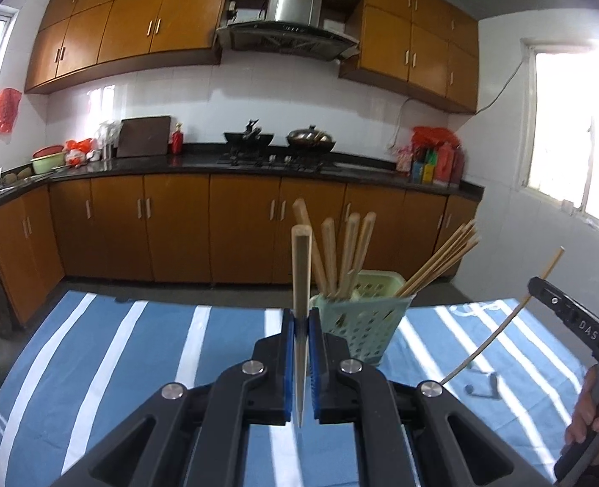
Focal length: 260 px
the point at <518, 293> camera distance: 1.315 m
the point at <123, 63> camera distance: 1.114 m
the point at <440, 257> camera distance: 0.288 m
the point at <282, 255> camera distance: 1.565 m
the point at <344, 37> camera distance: 1.188 m
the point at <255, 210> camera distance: 1.420 m
